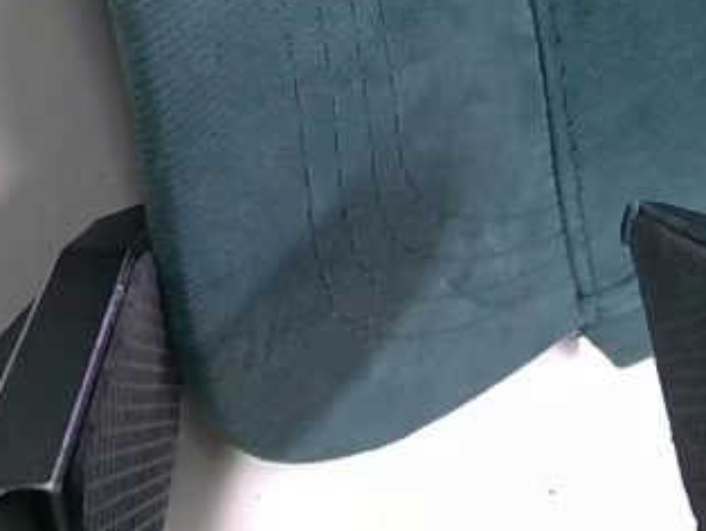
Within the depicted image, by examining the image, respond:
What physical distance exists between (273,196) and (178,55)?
0.72 inches

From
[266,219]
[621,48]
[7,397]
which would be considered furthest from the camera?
[621,48]

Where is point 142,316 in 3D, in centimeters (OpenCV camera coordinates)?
(-1.9, 0.5, 8.0)

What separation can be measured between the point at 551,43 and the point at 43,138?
2.77 inches

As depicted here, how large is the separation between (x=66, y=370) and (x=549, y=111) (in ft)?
0.266

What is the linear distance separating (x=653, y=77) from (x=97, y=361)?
9.7 centimetres

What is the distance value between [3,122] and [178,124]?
2.5 cm

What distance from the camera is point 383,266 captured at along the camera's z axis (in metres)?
0.104

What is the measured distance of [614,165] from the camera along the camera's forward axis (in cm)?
13.3

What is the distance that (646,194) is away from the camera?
0.449 ft

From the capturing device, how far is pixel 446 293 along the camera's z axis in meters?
0.114

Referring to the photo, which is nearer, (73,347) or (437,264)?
(73,347)

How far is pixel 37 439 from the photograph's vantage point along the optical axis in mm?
63

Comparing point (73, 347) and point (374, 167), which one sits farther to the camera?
point (374, 167)

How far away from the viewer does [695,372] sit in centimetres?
9.1

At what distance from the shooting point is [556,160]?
0.416 ft

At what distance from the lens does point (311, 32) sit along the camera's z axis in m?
0.092

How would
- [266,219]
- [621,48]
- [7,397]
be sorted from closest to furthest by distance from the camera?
[7,397]
[266,219]
[621,48]

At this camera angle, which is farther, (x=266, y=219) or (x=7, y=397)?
(x=266, y=219)

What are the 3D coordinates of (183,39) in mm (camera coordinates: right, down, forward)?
(-16, -21, 82)

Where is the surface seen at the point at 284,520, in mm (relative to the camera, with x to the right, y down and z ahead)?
(-9, 33, 119)

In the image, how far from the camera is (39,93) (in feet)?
0.324
